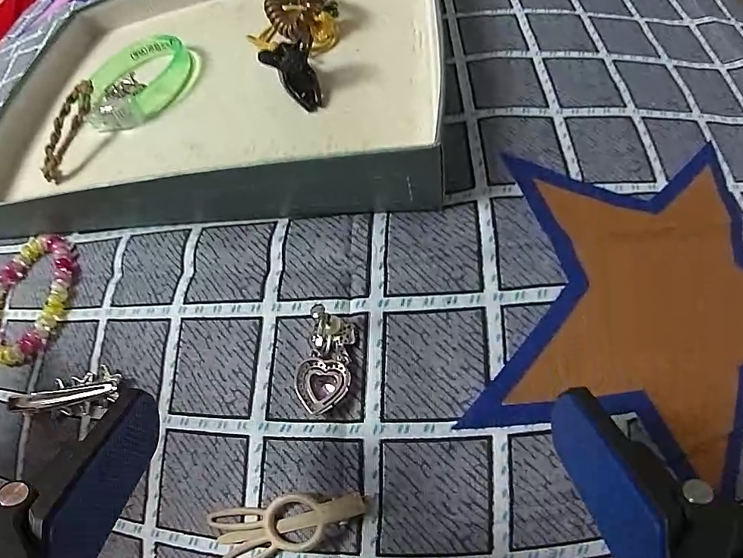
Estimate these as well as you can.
Q1. The location of the beige hair clip at (x=254, y=532): how do I move the heart pendant at (x=321, y=381) there, using the camera's left/right, up/down and forward/back? Report lengths in millimeters. Use signs: + is right and up and forward.
A1. (-21, -47, -21)

Q2. Is the measured width of the heart pendant above 40 mm?
A2. No.

